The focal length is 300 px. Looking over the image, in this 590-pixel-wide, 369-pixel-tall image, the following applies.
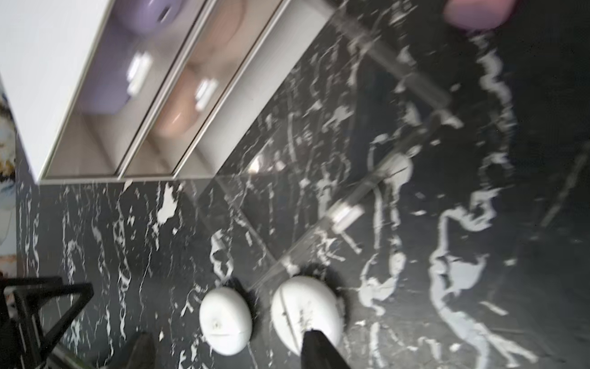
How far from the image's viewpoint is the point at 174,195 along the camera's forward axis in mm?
293

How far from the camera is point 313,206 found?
22.7 centimetres

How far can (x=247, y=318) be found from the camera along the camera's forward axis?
0.247 metres

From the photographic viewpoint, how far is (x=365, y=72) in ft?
0.684

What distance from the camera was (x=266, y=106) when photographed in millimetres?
241

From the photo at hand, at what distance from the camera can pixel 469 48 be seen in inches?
7.31

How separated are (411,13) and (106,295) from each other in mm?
419

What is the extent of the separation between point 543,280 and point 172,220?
270 millimetres

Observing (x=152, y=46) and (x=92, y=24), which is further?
(x=152, y=46)

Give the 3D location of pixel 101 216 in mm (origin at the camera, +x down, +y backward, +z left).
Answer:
(41, -357, 255)

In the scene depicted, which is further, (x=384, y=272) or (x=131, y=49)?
(x=384, y=272)

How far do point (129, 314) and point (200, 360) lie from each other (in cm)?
11.8

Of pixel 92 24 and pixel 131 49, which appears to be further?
pixel 131 49

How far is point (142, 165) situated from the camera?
19.5cm

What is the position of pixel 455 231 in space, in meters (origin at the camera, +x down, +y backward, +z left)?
(0.024, -0.193, -0.085)

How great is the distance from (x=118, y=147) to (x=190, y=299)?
0.562 ft

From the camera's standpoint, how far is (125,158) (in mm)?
174

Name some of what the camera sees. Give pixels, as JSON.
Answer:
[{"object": "clear bottom tray", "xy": [348, 215]}]
